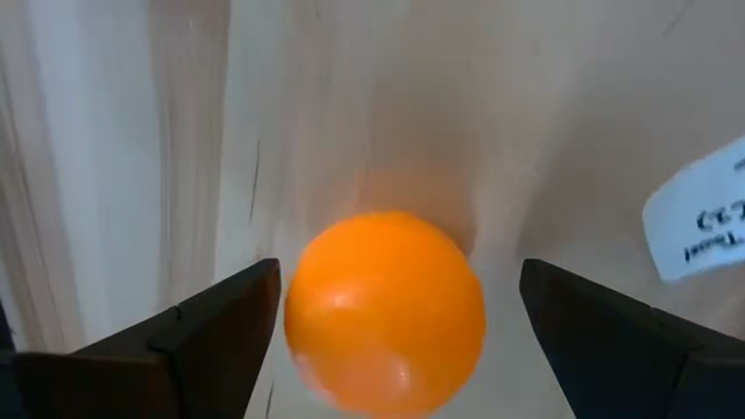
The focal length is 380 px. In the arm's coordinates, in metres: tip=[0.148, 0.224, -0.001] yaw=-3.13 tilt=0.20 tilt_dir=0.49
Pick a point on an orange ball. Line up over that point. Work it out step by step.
Orange ball: pixel (384, 311)
Going straight down, the gripper lands at: (410, 278)
Error right in the picture ≈ -0.004 m
Error up in the picture ≈ 0.009 m (measured parallel to the ground, though from here the point appears below the landing spot)
Picture right, in the arm's axes = (cos(yaw), sin(yaw)) = (cos(-3.13), sin(-3.13)) = (-1.000, -0.012)
Picture up, in the arm's axes = (-sin(yaw), cos(yaw)) = (0.012, -1.000)
Move = error right × picture right + error up × picture up = -0.004 × (-1.000, -0.012) + 0.009 × (0.012, -1.000) = (0.004, -0.009) m
Target = tip + move = (0.148, 0.224) + (0.004, -0.009) = (0.152, 0.215) m
Length of the move = √(0.004² + (-0.009)²) = 0.010 m
Lined up before the move (within 0.02 m)? 0.010 < 0.02, so yes
